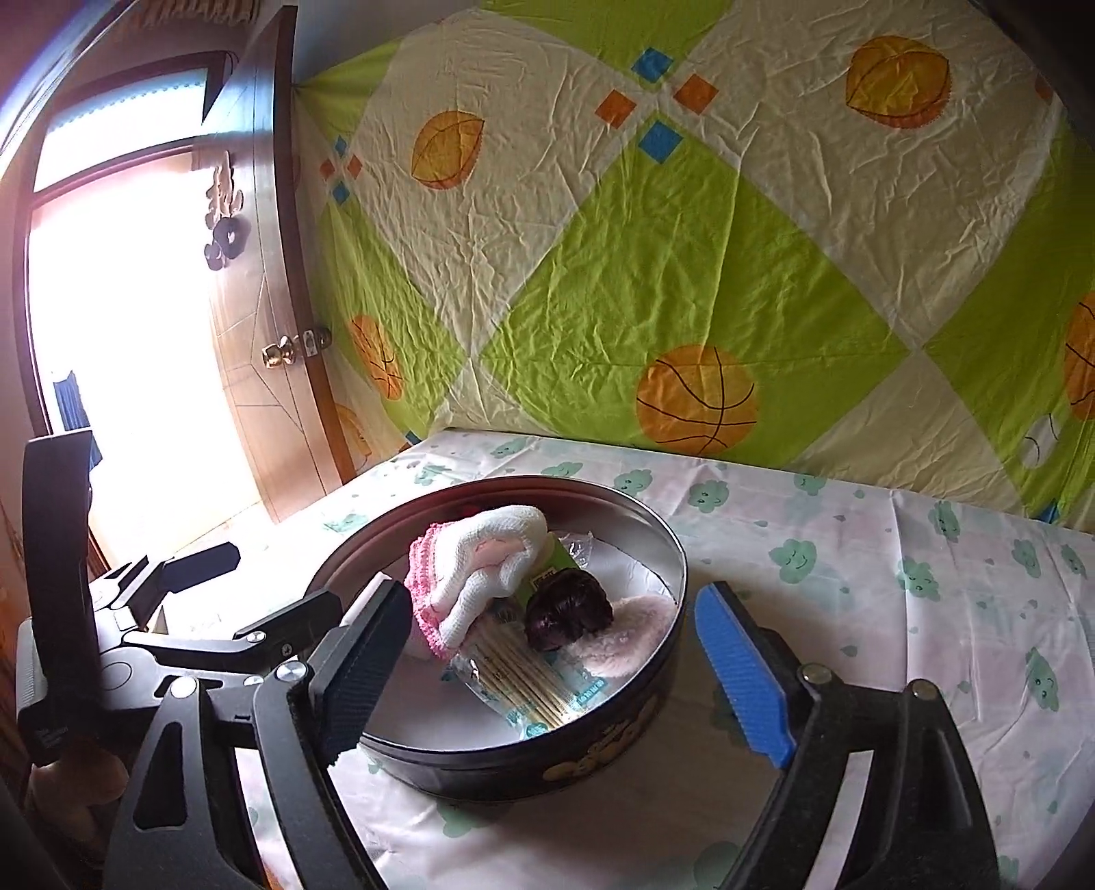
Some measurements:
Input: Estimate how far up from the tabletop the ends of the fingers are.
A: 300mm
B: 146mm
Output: B
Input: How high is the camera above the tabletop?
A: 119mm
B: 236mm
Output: B
